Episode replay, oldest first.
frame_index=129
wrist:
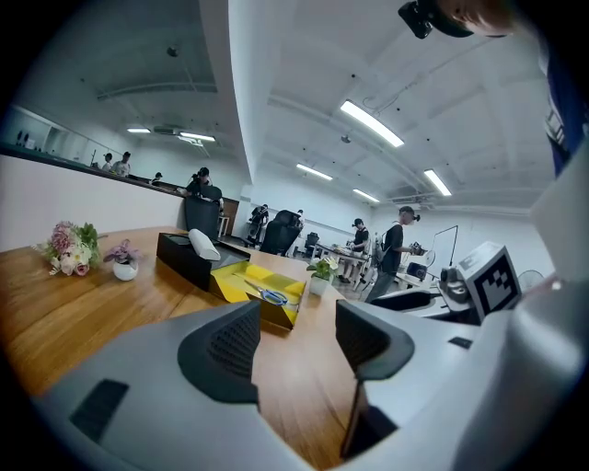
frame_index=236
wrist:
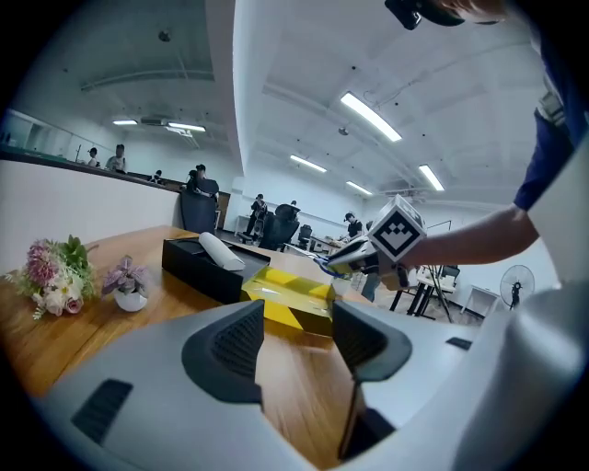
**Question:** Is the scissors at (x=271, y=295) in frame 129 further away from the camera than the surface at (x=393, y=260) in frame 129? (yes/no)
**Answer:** No

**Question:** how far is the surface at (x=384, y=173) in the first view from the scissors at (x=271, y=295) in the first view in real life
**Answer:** Approximately 4.91 m

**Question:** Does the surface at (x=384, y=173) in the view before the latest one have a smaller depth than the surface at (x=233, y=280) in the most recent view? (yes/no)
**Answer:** No

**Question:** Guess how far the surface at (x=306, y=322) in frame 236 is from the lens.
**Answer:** Approximately 0.26 m

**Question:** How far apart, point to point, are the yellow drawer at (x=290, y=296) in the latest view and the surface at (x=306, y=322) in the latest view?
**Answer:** Approximately 0.13 m

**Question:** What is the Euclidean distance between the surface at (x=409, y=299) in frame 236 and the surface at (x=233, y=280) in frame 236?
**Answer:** Approximately 3.85 m

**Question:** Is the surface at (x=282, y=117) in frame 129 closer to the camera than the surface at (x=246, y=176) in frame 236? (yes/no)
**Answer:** Yes

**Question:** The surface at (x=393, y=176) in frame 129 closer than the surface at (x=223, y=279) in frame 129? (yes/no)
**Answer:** No

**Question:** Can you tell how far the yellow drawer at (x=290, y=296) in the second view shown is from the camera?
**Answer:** Approximately 0.38 m

